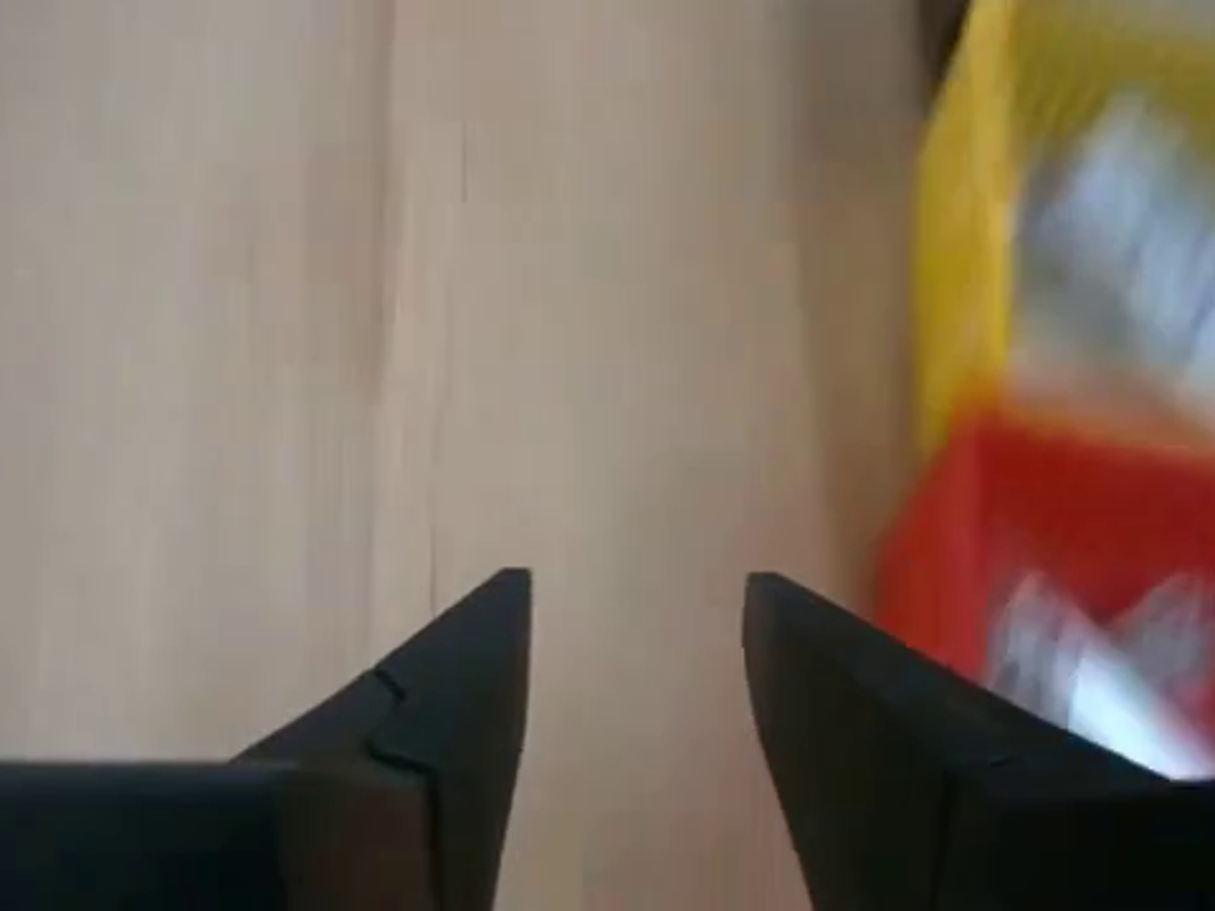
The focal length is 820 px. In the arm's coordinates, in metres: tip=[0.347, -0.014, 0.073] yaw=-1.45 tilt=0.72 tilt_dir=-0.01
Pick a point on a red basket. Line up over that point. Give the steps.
Red basket: pixel (1069, 507)
Going straight down, the gripper lands at: (582, 668)
Gap right in the image ≈ 0.100 m
Gap up in the image ≈ 0.030 m
Image right, in the arm's axes = (cos(yaw), sin(yaw)) = (cos(-1.45), sin(-1.45)) = (0.121, -0.993)
Image up, in the arm's axes = (-sin(yaw), cos(yaw)) = (0.993, 0.121)
Move = gap right × image right + gap up × image up = 0.100 × (0.121, -0.993) + 0.030 × (0.993, 0.121) = (0.042, -0.096) m
Goal = tip + move = (0.347, -0.014) + (0.042, -0.096) = (0.389, -0.110) m
Distance to move = √(0.042² + (-0.096)²) = 0.105 m
Already lined up (within 0.02 m)? 0.105 ≥ 0.02, so no
